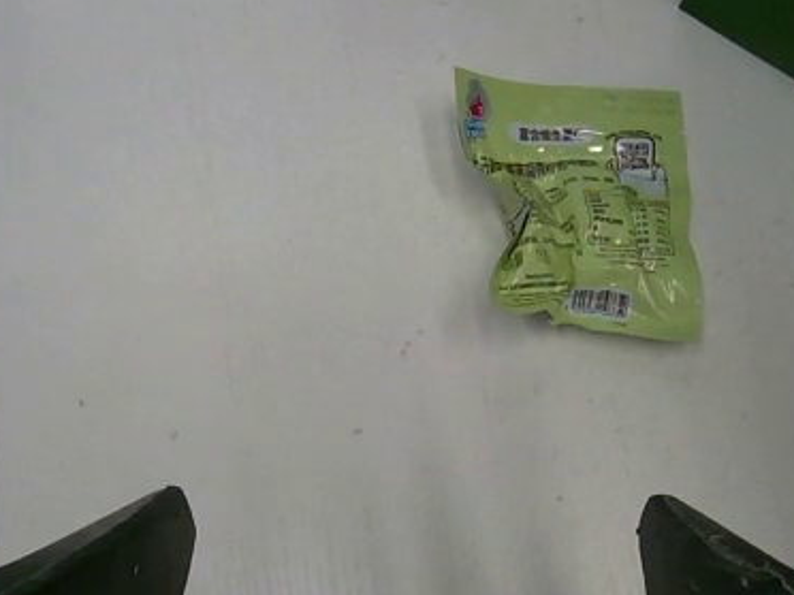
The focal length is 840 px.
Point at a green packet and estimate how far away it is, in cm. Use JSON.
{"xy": [583, 163], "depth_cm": 30.1}
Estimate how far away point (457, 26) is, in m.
0.328
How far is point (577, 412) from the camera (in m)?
0.284
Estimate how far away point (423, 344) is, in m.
0.296
